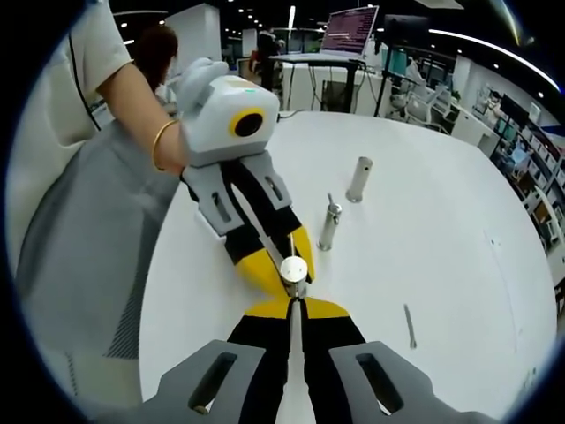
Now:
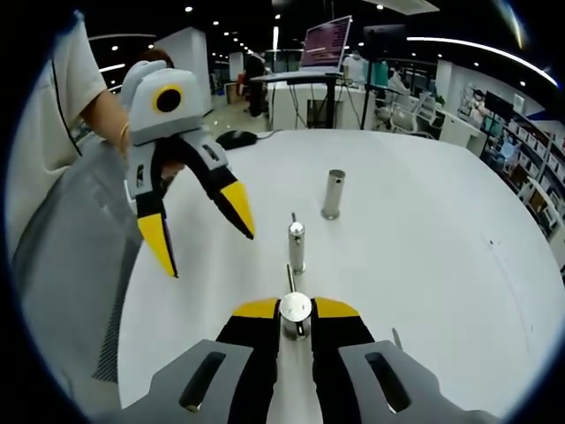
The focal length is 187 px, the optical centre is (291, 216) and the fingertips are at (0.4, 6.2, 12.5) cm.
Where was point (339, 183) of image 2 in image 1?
[367, 170]
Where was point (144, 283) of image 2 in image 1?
[166, 263]
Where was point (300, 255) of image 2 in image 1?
[331, 233]
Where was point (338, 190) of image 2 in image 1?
[365, 176]
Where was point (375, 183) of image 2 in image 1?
[395, 173]
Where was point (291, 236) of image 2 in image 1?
[329, 215]
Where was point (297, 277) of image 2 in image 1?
[323, 253]
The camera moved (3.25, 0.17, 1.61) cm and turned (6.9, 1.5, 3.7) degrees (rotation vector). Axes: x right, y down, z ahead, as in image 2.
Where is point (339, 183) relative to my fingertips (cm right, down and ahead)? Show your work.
Match in image 1: (367, 170)
Lens distortion: too large to triangulate
Depth by eye: about 20.8 cm
Right of the camera: about 5.6 cm
Down from the camera: about -3.8 cm
From the fingertips = (right, down, depth) - fingertips = (5.6, -3.8, 20.8) - (0.4, 6.2, 12.5) = (5.2, -10.0, 8.3) cm
Would the fingertips close on that exact spot? no
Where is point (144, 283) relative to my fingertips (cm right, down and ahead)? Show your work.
Match in image 1: (166, 263)
Lens distortion: too large to triangulate
Depth by eye: about 16.7 cm
Right of the camera: about -18.2 cm
Down from the camera: about 8.4 cm
From the fingertips = (right, down, depth) - fingertips = (-18.2, 8.4, 16.7) - (0.4, 6.2, 12.5) = (-18.6, 2.2, 4.2) cm
Would the fingertips close on that exact spot? no
